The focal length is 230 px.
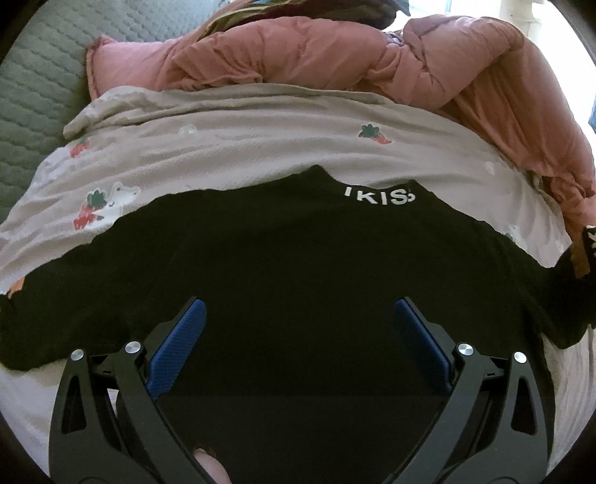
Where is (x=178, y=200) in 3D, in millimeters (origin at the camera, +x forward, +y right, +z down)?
(206, -119, -37)

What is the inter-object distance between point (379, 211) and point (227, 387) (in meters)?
0.209

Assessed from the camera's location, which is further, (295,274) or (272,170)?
(272,170)

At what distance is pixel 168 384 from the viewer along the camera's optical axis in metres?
0.066

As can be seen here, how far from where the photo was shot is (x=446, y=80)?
0.319 m

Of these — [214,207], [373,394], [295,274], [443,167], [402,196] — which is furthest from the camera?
[443,167]

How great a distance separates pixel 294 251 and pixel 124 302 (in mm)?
145

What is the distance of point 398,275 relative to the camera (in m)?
0.181

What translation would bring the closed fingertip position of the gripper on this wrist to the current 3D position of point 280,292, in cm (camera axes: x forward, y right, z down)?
(3.4, -1.2, 0.5)

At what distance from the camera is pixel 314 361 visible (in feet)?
0.437

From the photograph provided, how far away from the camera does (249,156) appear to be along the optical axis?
27.3 cm

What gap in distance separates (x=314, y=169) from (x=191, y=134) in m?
0.215

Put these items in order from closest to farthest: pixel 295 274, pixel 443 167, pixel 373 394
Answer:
pixel 373 394 → pixel 295 274 → pixel 443 167

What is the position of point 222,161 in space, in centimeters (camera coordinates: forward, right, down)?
(26.4, -9.3, -9.4)

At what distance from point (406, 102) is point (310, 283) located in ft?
1.439

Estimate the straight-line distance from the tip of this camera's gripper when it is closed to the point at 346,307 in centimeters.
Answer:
5.0

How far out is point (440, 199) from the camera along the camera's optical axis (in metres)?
0.262

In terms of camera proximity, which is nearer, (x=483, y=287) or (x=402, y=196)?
(x=483, y=287)

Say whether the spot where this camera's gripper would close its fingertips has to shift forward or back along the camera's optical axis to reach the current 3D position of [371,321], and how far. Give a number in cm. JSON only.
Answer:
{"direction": "forward", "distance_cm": 2.3}

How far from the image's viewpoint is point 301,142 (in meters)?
0.296

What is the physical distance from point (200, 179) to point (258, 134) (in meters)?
0.119

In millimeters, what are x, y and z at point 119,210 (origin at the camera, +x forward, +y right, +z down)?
(206, -206, -32)

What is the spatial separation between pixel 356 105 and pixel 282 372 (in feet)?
1.461

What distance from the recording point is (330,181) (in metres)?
0.247

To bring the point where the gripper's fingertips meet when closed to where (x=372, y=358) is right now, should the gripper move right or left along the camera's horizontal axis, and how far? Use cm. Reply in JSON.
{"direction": "right", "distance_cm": 5.1}

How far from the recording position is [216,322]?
0.470 ft

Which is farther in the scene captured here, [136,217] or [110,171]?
[110,171]
